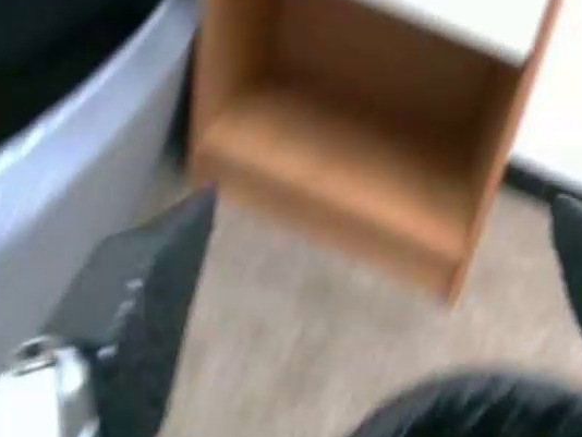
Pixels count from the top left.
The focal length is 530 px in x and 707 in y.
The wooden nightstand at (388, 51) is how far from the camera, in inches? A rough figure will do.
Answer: 34 in.
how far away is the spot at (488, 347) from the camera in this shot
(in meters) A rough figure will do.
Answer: 0.66 m.
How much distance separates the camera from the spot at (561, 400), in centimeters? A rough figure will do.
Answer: 25 cm.
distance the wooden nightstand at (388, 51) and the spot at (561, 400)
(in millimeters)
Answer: 665 mm.
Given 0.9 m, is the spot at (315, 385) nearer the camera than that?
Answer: Yes.
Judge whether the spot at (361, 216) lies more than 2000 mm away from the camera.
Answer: No.
